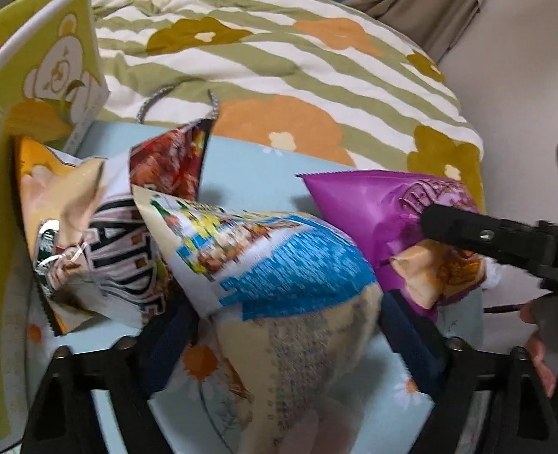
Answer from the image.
> please estimate depth for the striped packet seen at x=123, y=258
Roughly is fine.
0.08 m
> Between the spot at pixel x=273, y=272 and the spot at pixel x=394, y=143, which is at greater depth?
the spot at pixel x=394, y=143
> Compare the depth of the spot at pixel x=336, y=76 and the blue-and-white pouch seen at x=268, y=266. Which is farther?
the spot at pixel x=336, y=76
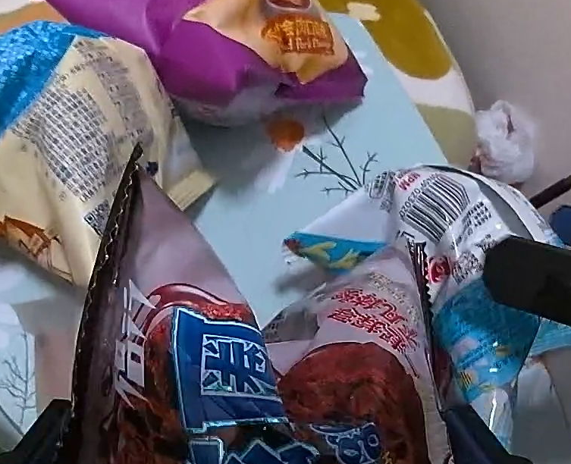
> please estimate depth for the spot at pixel x=77, y=133
Roughly is fine.
0.12 m
> Between the spot at pixel x=3, y=443 and the spot at pixel x=281, y=146, which is at greater depth?
the spot at pixel x=281, y=146
> Compare the depth of the spot at pixel x=57, y=296 and the spot at pixel x=411, y=10. Which is farther?
the spot at pixel x=411, y=10
